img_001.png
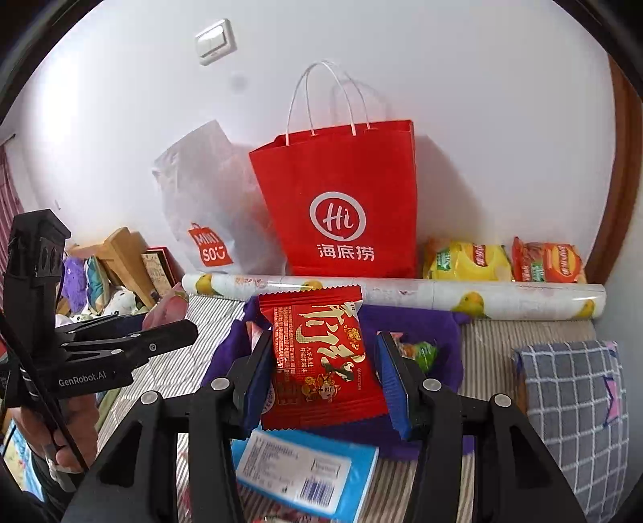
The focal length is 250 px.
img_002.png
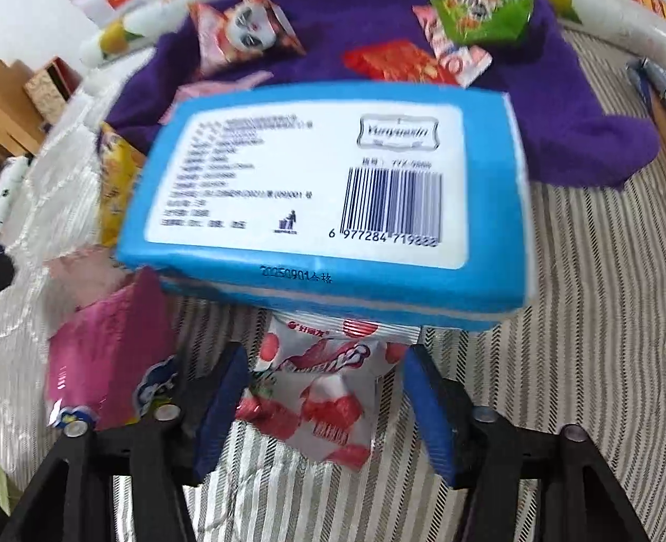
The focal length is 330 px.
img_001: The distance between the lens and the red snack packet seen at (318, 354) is 101 mm.
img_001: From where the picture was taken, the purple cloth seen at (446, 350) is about 291 mm away.
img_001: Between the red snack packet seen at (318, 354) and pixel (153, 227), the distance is 859 mm.
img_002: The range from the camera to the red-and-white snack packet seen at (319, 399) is 104 mm.
